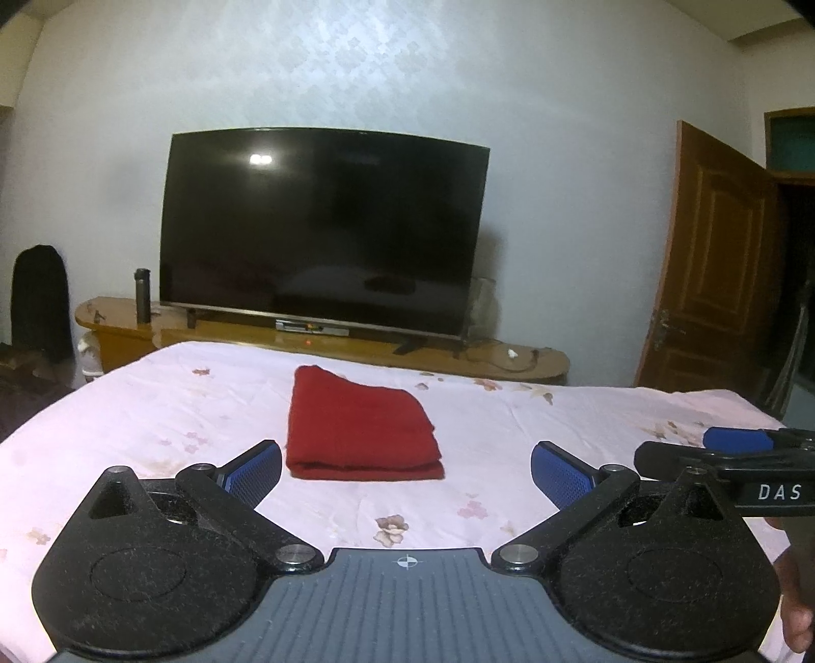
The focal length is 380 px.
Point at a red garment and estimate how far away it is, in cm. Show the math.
Location: (359, 426)
Edges: (288, 422), (434, 426)
Apparent span = √((434 − 288)² + (426 − 422)²) = 146 px
True span ≈ 22.6 cm
Distance from the camera = focal length × true span ÷ apparent span = 380 × 22.6 ÷ 146 = 58.8 cm
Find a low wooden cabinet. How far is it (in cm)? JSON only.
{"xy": [510, 357], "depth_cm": 148.3}
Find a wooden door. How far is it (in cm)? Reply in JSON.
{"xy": [713, 265], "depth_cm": 141.3}
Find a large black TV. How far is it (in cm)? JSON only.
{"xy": [321, 230], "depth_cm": 127.3}
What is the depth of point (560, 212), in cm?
152.1
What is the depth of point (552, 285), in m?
1.620
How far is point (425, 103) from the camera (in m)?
1.374
